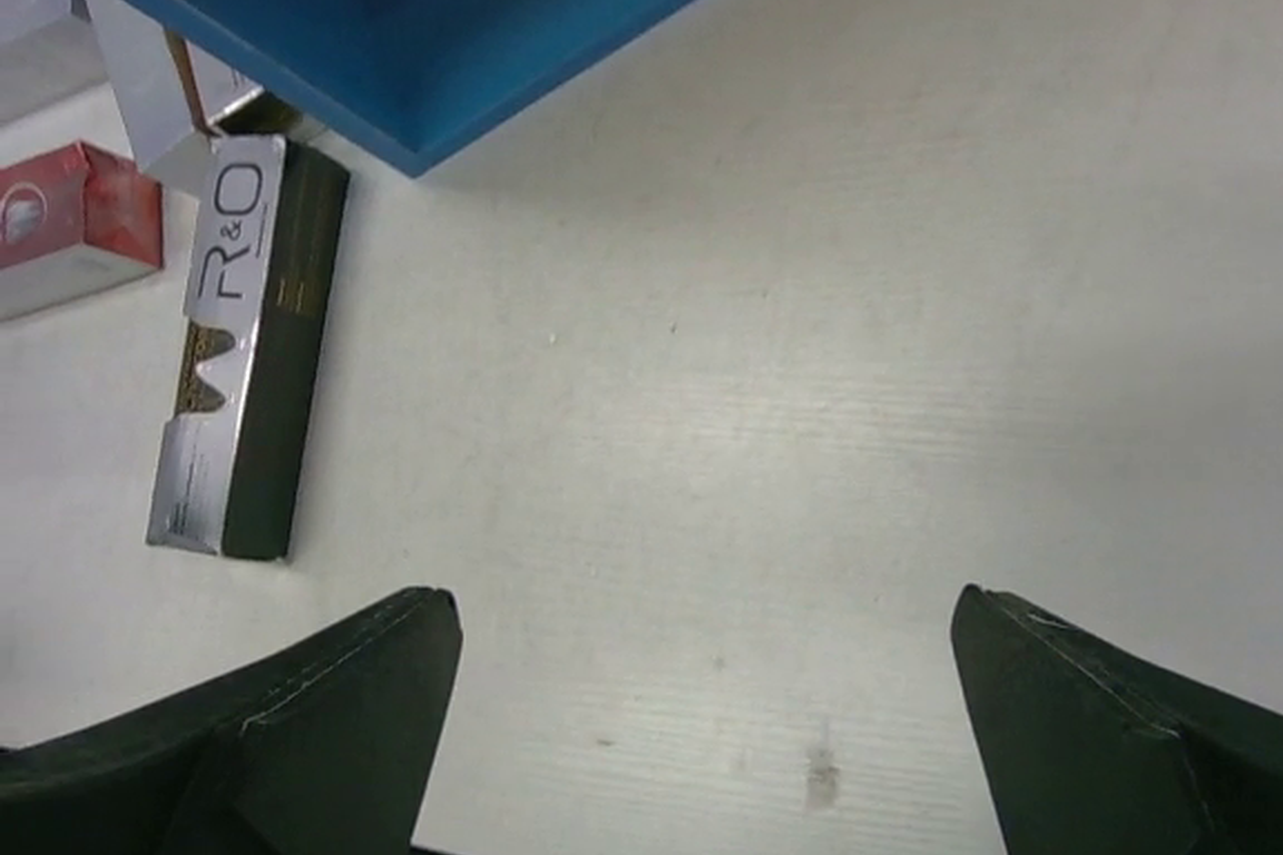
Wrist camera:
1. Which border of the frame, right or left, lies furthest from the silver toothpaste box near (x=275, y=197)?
right
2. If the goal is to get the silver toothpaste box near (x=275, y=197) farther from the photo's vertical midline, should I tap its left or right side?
right
